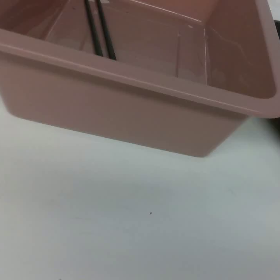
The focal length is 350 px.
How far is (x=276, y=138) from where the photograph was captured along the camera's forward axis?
33.5 cm

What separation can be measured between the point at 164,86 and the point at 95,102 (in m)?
0.057

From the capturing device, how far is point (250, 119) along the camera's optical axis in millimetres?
345

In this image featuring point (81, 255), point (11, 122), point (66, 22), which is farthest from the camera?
point (66, 22)

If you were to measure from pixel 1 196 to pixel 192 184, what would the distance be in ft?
0.434

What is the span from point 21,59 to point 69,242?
111 mm

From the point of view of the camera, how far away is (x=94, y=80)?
0.216m

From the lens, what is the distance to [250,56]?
0.948ft

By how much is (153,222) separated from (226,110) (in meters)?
0.091

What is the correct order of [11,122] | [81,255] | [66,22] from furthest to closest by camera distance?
[66,22]
[11,122]
[81,255]

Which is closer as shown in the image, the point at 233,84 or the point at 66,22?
the point at 233,84

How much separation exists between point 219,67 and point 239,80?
0.197ft

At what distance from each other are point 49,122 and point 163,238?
12.1cm

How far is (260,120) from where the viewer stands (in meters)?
0.350

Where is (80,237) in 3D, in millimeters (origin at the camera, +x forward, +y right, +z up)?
(224, -37, -60)

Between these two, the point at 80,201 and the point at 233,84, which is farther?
the point at 233,84

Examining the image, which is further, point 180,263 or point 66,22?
point 66,22

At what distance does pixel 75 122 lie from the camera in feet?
0.878

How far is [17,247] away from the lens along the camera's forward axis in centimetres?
21.2

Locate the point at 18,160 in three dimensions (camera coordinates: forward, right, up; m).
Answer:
(0.252, -0.082, -0.014)

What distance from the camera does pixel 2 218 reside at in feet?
0.728

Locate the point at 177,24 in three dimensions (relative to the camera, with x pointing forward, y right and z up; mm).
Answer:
(443, 48, 146)

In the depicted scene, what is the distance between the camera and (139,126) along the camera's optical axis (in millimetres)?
258
